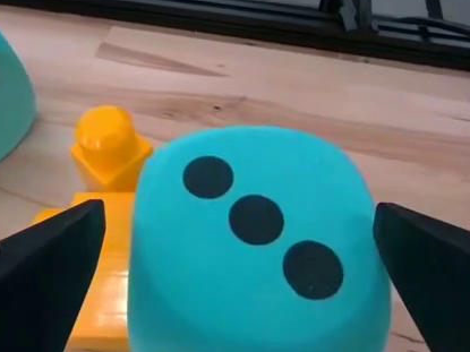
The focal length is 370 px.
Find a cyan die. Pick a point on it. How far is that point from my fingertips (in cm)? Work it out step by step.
Where the fingertips would meet: pixel (242, 215), depth ≈ 10.9 cm
Cyan die: pixel (258, 243), depth ≈ 10.6 cm
Ahead = object depth - fingertip depth = 10.6 - 10.9 = -0.3 cm
Right of the fingertips ≈ 0.4 cm
Down from the fingertips ≈ 0.8 cm
Distance = √(ahead² + right² + down²) = √((-0.3)² + 0.4² + 0.8²) = 0.9 cm
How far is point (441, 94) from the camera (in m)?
0.260
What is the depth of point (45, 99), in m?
0.256
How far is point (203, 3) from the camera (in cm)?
29.5
